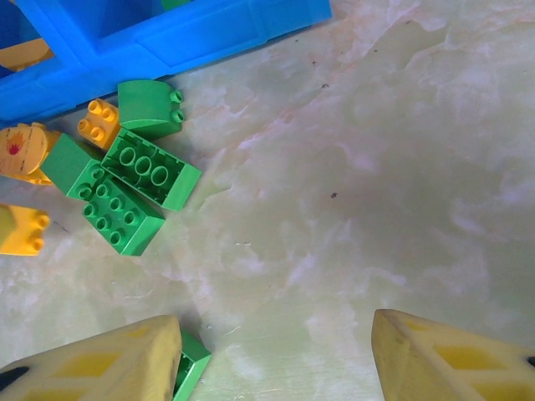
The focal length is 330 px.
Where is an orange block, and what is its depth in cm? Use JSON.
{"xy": [99, 127], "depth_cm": 23.5}
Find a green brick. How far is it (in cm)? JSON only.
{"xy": [149, 104], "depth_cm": 22.0}
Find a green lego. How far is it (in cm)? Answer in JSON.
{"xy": [142, 164], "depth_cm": 21.9}
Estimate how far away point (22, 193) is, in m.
0.277
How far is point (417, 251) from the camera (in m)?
0.172
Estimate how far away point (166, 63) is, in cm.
21.2
